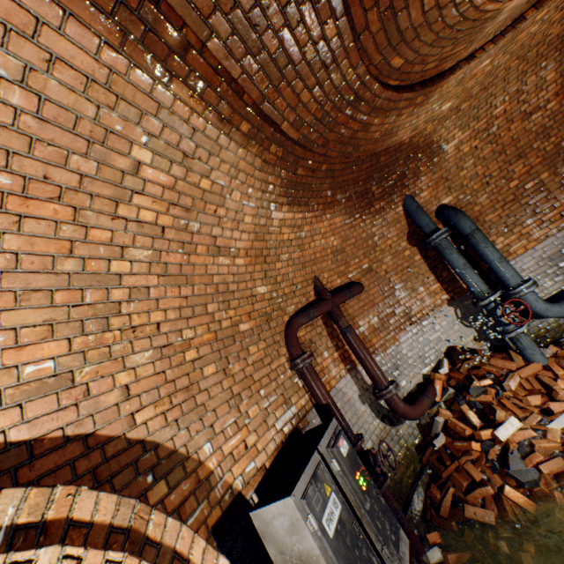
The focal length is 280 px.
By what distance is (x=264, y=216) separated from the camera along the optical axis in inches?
129

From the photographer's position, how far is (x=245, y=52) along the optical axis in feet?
5.73

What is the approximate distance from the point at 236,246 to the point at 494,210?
16.9 feet

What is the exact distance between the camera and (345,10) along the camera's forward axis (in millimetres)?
1983

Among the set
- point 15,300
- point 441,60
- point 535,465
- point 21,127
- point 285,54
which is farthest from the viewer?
point 535,465

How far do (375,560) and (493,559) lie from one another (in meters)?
1.81

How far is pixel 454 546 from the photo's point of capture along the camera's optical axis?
315cm

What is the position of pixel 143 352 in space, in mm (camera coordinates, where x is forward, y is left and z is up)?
(2027, 998, -504)

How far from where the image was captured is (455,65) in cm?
328

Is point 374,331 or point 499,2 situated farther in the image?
point 374,331

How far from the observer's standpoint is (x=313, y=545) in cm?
187

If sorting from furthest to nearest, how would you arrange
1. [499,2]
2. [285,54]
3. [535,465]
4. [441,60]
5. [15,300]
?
[535,465] > [441,60] > [499,2] > [285,54] > [15,300]

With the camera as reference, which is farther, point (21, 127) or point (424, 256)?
point (424, 256)

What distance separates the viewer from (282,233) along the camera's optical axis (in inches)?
146

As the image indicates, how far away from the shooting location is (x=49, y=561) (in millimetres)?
1079

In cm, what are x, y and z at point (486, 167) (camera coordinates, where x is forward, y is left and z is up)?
(509, -368, 206)

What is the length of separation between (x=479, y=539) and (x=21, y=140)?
17.1ft

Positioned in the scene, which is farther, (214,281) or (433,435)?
(433,435)

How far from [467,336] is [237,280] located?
459 centimetres

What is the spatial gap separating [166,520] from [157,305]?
1.33 meters

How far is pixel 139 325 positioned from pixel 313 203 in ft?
9.18

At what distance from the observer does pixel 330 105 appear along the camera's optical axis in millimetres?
2578

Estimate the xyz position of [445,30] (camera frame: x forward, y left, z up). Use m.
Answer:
(2.46, -1.43, 2.20)
